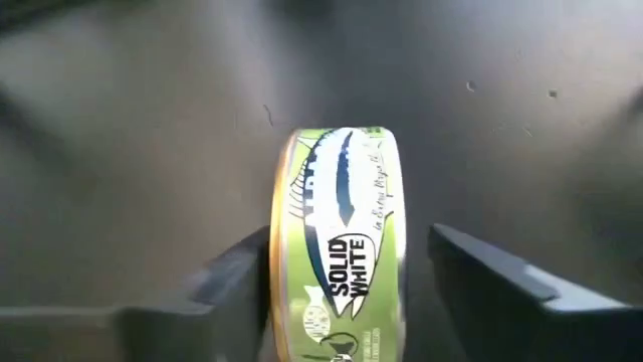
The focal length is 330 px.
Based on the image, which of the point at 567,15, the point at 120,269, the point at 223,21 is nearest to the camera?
the point at 120,269

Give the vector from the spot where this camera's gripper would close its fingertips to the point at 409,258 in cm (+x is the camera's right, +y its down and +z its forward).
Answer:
(2.9, 1.9, 4.9)

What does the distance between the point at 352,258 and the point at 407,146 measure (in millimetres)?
116

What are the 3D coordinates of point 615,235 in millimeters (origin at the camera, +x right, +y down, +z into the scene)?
(135, 25, 152)

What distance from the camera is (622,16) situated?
20.9cm

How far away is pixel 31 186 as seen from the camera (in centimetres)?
20.6

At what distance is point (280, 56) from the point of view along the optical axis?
0.23m

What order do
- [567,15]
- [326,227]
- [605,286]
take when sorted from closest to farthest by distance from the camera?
[326,227], [605,286], [567,15]

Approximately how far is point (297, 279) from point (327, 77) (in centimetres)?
16.1

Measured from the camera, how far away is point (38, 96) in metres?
0.24

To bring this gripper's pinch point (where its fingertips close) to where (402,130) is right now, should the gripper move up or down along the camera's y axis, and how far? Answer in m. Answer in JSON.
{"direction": "up", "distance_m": 0.049}

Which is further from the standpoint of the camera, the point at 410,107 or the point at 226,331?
the point at 410,107

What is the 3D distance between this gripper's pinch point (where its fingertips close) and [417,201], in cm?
7.2

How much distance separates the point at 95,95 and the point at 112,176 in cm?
7.7

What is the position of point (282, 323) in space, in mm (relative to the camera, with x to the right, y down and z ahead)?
(-12, 37, 86)

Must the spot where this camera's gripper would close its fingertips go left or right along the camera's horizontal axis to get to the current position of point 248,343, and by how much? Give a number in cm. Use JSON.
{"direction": "left", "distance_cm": 2.9}

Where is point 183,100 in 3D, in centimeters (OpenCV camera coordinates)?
(-9.8, -5.6, 22.3)

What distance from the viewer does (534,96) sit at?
19.1 cm

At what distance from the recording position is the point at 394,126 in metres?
0.19

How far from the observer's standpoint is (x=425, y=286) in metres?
0.15

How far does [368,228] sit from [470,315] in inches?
1.30

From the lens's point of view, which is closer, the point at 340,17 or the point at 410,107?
the point at 410,107

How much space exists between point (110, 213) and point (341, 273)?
168 mm

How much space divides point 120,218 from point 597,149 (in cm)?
26.6

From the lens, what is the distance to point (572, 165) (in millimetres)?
169

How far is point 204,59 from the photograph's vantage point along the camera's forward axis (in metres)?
0.24

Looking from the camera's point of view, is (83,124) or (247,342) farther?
(83,124)
